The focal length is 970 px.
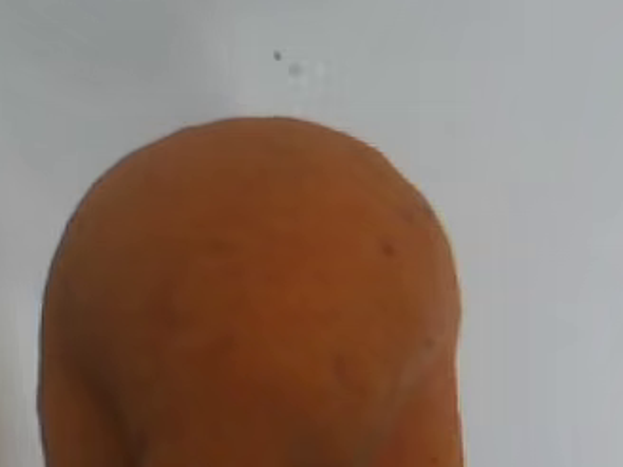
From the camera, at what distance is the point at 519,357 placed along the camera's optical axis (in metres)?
0.282

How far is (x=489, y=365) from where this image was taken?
28.3cm

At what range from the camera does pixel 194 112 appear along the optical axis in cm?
28.2

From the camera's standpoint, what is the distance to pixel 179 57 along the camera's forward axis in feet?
0.919

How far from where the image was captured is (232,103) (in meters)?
0.280

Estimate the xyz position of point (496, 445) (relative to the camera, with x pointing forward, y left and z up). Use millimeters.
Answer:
(285, -52, -61)

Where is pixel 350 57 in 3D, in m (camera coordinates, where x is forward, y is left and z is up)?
(0.277, -0.011, 0.049)

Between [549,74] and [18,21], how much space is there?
0.494ft

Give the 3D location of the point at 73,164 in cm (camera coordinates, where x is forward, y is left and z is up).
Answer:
(28.6, 7.0, 2.0)

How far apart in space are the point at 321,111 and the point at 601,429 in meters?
0.118

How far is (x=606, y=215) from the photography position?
0.277 metres

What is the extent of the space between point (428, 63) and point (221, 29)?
59mm

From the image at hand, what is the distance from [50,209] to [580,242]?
0.498 ft

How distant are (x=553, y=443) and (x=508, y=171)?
0.255 ft

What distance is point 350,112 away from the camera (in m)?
0.278

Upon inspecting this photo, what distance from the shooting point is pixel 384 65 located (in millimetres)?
276

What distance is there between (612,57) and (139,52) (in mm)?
129

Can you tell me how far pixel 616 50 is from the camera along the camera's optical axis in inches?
10.71
